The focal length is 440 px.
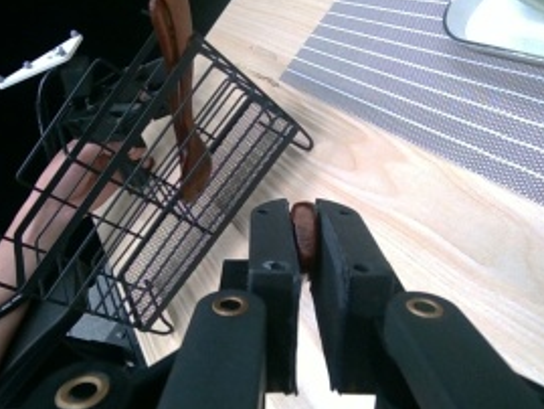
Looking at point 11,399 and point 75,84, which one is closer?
point 75,84

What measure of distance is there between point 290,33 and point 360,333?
1.346 feet

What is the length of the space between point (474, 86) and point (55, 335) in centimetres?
43.5

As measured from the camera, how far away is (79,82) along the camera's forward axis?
403 millimetres

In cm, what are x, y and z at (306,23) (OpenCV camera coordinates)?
(3.3, -17.6, 42.8)

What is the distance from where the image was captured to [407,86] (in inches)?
12.28

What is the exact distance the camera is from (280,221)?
0.097 m

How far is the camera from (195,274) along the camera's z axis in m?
0.381

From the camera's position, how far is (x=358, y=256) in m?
0.080

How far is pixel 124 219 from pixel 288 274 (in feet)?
1.521

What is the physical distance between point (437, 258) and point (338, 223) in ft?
0.571

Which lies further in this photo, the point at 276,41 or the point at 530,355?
the point at 276,41

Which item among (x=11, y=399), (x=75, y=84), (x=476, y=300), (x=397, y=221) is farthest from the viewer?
(x=11, y=399)

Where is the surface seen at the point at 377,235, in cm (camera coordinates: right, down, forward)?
(6.6, 2.0, 27.9)

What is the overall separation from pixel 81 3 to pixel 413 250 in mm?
1009

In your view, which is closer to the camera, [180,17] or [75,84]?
[180,17]

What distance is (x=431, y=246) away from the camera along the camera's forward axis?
0.253 m

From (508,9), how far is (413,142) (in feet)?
0.329

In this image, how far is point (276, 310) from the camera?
0.076m

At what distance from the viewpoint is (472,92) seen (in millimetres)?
276

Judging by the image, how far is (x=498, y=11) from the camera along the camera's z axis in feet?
0.930

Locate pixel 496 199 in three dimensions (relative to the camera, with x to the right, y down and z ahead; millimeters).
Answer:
(120, -3, 240)

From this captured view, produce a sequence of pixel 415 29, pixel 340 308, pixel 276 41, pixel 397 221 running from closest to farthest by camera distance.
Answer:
pixel 340 308
pixel 397 221
pixel 415 29
pixel 276 41
